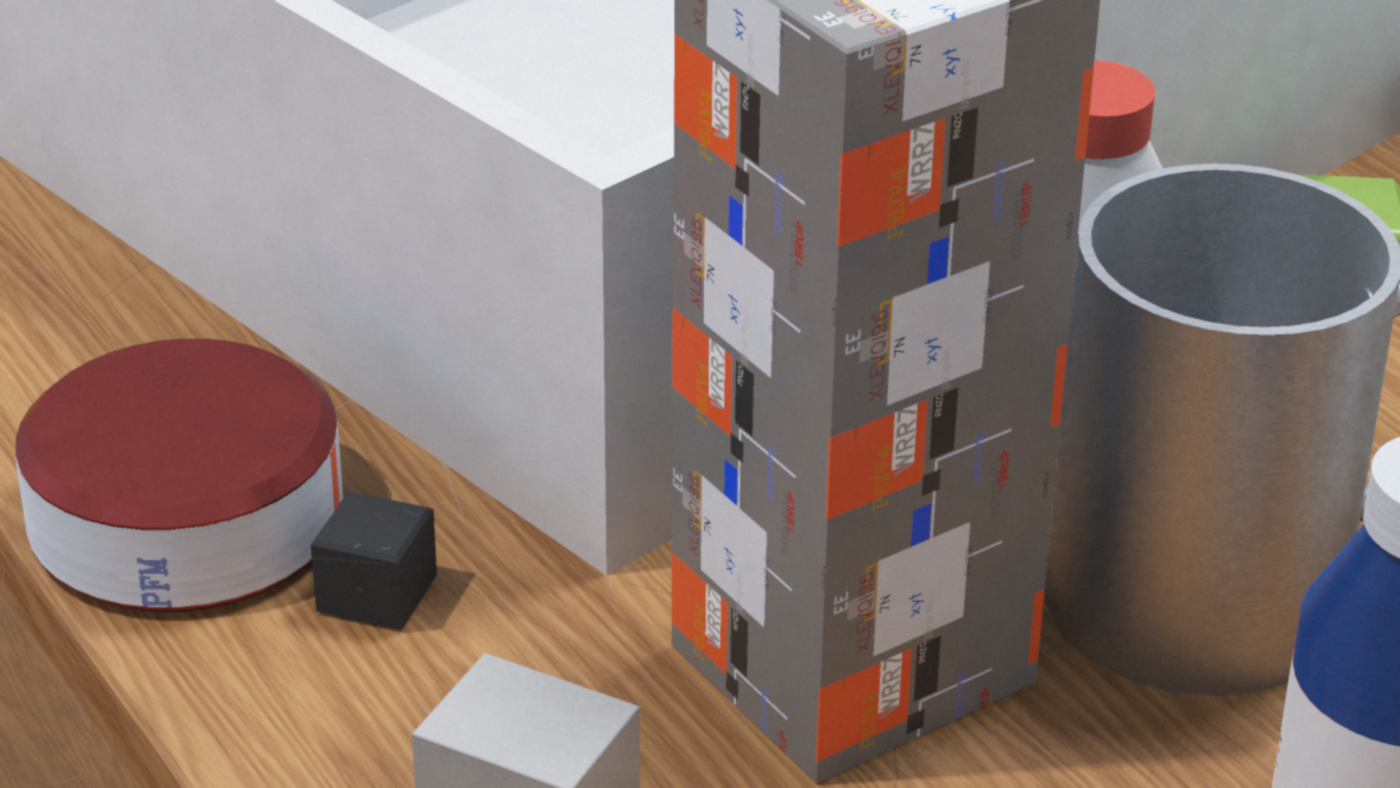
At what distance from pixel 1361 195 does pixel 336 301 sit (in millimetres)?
315

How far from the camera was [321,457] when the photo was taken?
793mm

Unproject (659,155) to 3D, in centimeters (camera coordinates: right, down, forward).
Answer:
(-1.0, -5.9, 74.9)

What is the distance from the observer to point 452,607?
0.792 meters

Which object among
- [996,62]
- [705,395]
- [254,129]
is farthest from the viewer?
[254,129]

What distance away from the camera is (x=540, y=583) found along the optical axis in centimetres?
80.0

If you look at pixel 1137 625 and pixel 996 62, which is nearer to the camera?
pixel 996 62

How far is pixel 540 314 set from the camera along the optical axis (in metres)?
0.777

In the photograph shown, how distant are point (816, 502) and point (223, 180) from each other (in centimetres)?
26.3

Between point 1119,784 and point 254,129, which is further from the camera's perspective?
point 254,129

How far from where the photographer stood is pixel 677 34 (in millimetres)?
676

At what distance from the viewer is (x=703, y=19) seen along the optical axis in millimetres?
665

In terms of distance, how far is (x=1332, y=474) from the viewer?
2.411 ft

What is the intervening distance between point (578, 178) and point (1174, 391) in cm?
15.4

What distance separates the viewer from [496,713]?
0.688 metres

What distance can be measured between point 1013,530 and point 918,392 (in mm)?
62

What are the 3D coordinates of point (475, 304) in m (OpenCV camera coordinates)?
(-0.060, -0.024, 0.799)
